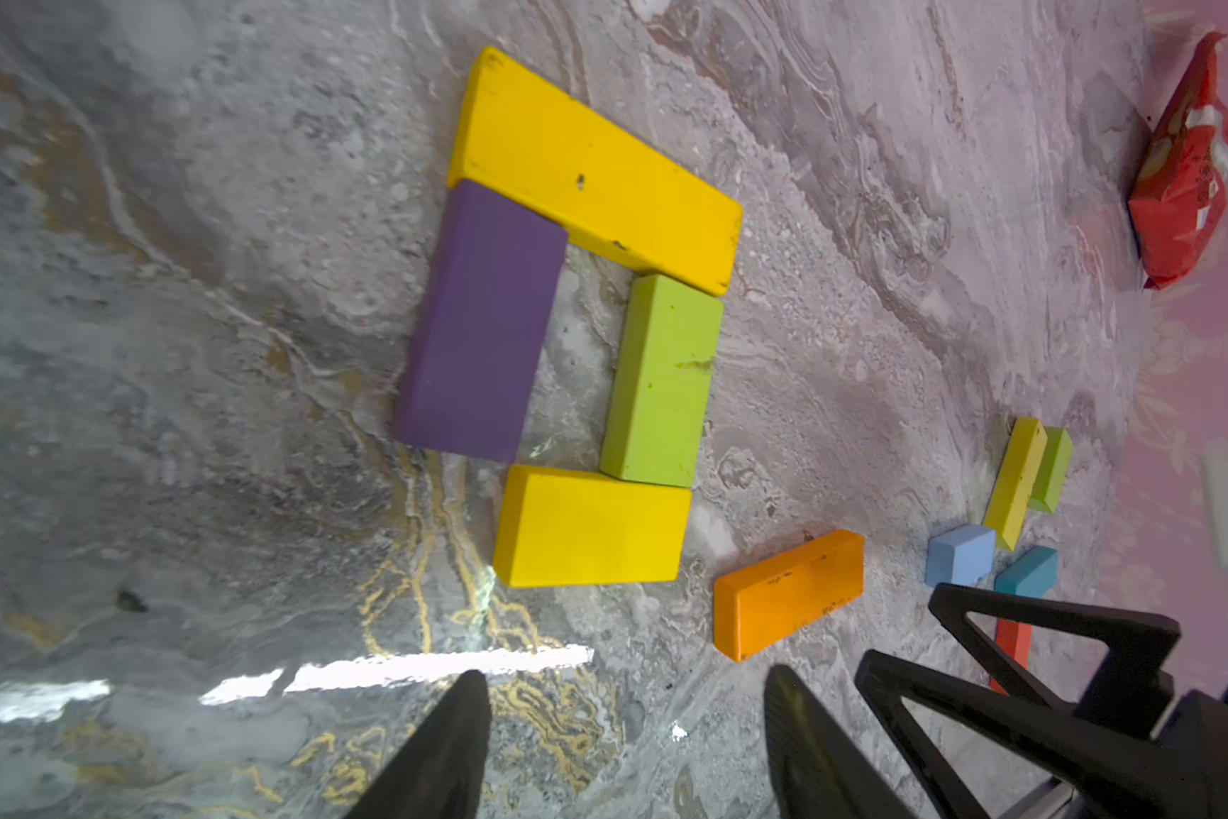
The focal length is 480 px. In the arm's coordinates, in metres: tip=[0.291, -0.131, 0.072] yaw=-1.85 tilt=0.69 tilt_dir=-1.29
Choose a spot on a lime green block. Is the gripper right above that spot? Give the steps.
Lime green block: at (659, 400)
Spot straight below the gripper: (533, 596)
Error right in the image ≈ 0.043 m
Error up in the image ≈ 0.049 m
Image right, in the arm's axes = (cos(yaw), sin(yaw)) = (cos(-1.85), sin(-1.85)) = (-0.276, -0.961)
Image up, in the arm's axes = (-sin(yaw), cos(yaw)) = (0.961, -0.276)
Move = error right × image right + error up × image up = 0.043 × (-0.276, -0.961) + 0.049 × (0.961, -0.276) = (0.035, -0.055) m
Goal = tip + move = (0.291, -0.131) + (0.035, -0.055) = (0.326, -0.186) m
Distance to move = √(0.035² + (-0.055)²) = 0.065 m
Lined up (within 0.02 m)? 0.065 ≥ 0.02, so no
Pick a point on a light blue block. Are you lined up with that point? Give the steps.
Light blue block: at (962, 548)
Spot straight below the gripper: (533, 596)
Error right in the image ≈ 0.278 m
Error up in the image ≈ -0.049 m, ignoring height (the point only appears above the landing spot because of the viewpoint)
Image right, in the arm's axes = (cos(yaw), sin(yaw)) = (cos(-1.85), sin(-1.85)) = (-0.276, -0.961)
Image up, in the arm's axes = (-sin(yaw), cos(yaw)) = (0.961, -0.276)
Move = error right × image right + error up × image up = 0.278 × (-0.276, -0.961) + (-0.049) × (0.961, -0.276) = (-0.124, -0.254) m
Goal = tip + move = (0.291, -0.131) + (-0.124, -0.254) = (0.167, -0.385) m
Distance to move = √((-0.124)² + (-0.254)²) = 0.283 m
Lined up (within 0.02 m)? 0.283 ≥ 0.02, so no
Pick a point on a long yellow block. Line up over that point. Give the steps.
Long yellow block: at (536, 146)
Spot straight below the gripper: (533, 596)
Error right in the image ≈ 0.003 m
Error up in the image ≈ 0.111 m
Image right, in the arm's axes = (cos(yaw), sin(yaw)) = (cos(-1.85), sin(-1.85)) = (-0.276, -0.961)
Image up, in the arm's axes = (-sin(yaw), cos(yaw)) = (0.961, -0.276)
Move = error right × image right + error up × image up = 0.003 × (-0.276, -0.961) + 0.111 × (0.961, -0.276) = (0.106, -0.034) m
Goal = tip + move = (0.291, -0.131) + (0.106, -0.034) = (0.397, -0.165) m
Distance to move = √(0.106² + (-0.034)²) = 0.111 m
Lined up before moving (within 0.02 m)? 0.111 ≥ 0.02, so no
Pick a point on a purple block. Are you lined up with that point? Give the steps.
Purple block: at (499, 246)
Spot straight below the gripper: (533, 596)
Error right in the image ≈ -0.007 m
Error up in the image ≈ 0.087 m
Image right, in the arm's axes = (cos(yaw), sin(yaw)) = (cos(-1.85), sin(-1.85)) = (-0.276, -0.961)
Image up, in the arm's axes = (-sin(yaw), cos(yaw)) = (0.961, -0.276)
Move = error right × image right + error up × image up = -0.007 × (-0.276, -0.961) + 0.087 × (0.961, -0.276) = (0.086, -0.017) m
Goal = tip + move = (0.291, -0.131) + (0.086, -0.017) = (0.377, -0.148) m
Distance to move = √(0.086² + (-0.017)²) = 0.088 m
Lined up (within 0.02 m)? 0.088 ≥ 0.02, so no
